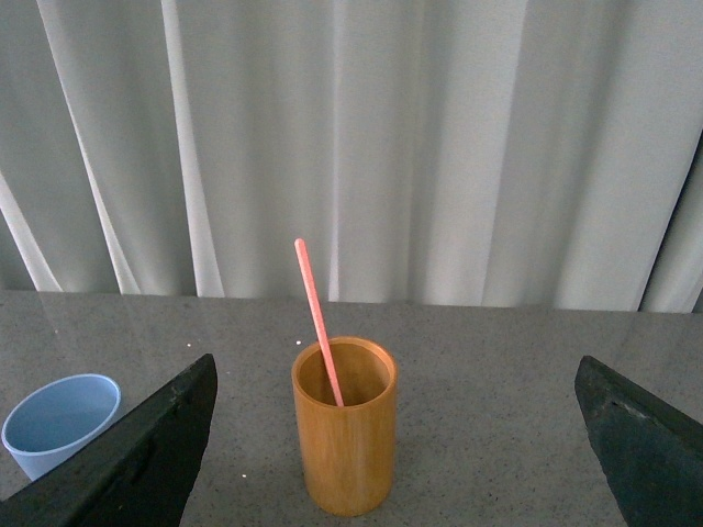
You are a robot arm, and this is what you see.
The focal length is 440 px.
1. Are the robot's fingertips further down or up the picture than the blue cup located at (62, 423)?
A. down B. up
B.
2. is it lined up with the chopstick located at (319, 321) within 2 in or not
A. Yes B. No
B.
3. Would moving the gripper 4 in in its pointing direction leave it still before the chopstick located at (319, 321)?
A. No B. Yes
B.
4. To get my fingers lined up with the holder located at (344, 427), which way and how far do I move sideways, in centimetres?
left by 1.4 cm
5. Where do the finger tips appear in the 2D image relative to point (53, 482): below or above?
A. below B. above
B.
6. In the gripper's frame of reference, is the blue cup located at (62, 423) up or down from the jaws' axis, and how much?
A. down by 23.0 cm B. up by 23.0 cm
A.
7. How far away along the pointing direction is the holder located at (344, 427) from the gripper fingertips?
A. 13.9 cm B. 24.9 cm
A.
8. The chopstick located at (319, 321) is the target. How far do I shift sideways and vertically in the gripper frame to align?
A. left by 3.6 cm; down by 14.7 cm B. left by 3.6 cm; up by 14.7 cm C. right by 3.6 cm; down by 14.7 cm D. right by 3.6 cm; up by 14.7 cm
A.
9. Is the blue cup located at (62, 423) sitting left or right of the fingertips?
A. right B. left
B.
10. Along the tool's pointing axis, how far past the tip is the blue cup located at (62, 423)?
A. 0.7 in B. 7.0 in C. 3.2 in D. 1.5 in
B.
